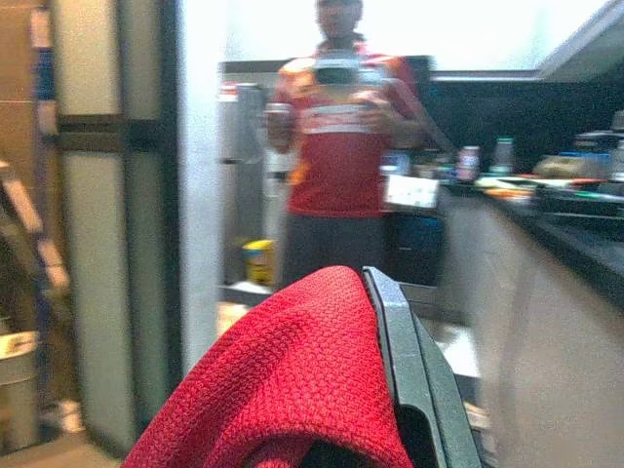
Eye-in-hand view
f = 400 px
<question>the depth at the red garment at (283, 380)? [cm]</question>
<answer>6.6 cm</answer>
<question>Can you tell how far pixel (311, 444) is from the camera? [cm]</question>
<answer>6.0 cm</answer>
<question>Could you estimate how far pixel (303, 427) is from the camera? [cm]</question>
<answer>5.9 cm</answer>
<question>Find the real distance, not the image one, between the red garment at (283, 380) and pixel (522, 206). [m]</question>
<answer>1.013 m</answer>
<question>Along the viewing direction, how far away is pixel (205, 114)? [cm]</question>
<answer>116.4 cm</answer>
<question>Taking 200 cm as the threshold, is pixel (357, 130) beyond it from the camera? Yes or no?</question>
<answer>No</answer>
